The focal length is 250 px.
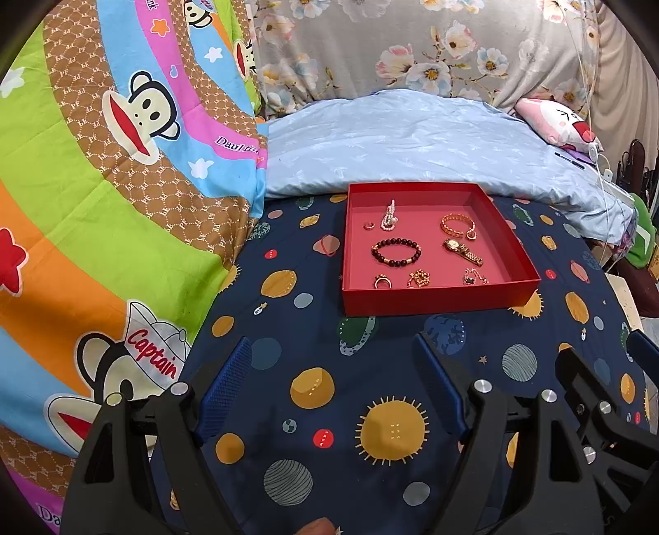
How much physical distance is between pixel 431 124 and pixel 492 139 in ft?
0.717

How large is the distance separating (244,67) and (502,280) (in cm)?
106.5

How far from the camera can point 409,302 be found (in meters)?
0.259

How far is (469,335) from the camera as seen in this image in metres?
0.248

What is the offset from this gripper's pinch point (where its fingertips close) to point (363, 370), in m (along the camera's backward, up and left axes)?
(-0.112, -0.070, -0.035)

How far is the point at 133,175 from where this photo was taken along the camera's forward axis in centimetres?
29.6

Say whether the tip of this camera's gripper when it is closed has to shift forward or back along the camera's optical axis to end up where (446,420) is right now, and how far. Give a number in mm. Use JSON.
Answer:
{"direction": "back", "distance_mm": 61}

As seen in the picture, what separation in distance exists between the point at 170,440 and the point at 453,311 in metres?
0.289

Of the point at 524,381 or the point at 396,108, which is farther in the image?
the point at 396,108

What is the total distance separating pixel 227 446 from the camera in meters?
0.191

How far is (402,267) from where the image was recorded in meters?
0.333

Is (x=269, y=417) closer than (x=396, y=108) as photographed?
Yes

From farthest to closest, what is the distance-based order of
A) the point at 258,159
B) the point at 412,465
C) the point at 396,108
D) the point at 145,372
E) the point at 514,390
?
the point at 396,108
the point at 258,159
the point at 145,372
the point at 514,390
the point at 412,465

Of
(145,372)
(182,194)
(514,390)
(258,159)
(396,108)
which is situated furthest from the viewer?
(396,108)

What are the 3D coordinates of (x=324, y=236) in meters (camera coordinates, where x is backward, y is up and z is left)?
(-0.405, 0.050, 0.008)

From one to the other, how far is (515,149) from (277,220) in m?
0.733

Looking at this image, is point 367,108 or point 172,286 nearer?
point 172,286

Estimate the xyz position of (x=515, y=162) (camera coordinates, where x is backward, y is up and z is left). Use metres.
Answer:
(-0.490, 0.274, -0.487)

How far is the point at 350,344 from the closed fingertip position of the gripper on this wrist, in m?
0.146

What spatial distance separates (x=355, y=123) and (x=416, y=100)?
1.373 ft

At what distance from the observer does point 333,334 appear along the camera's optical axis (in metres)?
0.277

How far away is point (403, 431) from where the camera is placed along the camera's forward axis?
19.2cm

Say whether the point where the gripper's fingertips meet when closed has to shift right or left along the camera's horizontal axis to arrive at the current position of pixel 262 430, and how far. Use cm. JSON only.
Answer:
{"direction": "left", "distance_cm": 6.5}

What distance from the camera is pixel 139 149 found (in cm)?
31.6

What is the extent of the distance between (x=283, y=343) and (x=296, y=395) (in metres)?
0.065

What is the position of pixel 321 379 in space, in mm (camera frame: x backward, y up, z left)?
(-241, -114, 8)

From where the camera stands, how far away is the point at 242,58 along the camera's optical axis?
2.257 ft
